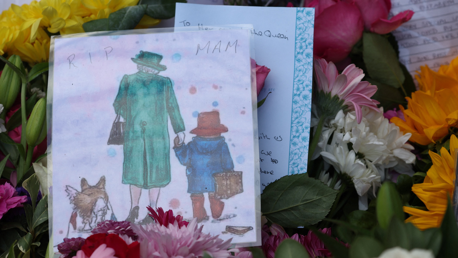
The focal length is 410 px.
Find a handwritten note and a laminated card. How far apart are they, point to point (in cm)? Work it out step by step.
Handwritten note: pixel (281, 81), depth ≈ 39.3 cm
Laminated card: pixel (154, 130), depth ≈ 35.5 cm
Offset in the image plane ≈ 12.3 cm
Depth offset = 39.3 - 35.5 = 3.8 cm
Total distance = sqrt(offset in the image plane^2 + depth offset^2) = sqrt(12.3^2 + 3.8^2) = 12.9 cm
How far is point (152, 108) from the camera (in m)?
0.358
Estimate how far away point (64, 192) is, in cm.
34.1
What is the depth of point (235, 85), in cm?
35.8
